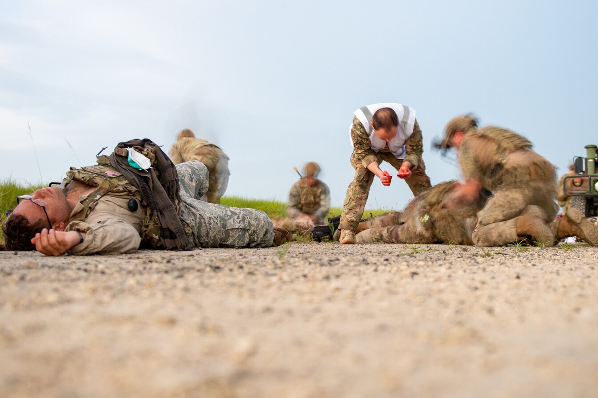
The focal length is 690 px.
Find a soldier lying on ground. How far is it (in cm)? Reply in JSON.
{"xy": [130, 216], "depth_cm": 331.7}
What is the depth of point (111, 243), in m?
3.028
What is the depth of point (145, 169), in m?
3.332
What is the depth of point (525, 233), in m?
4.163
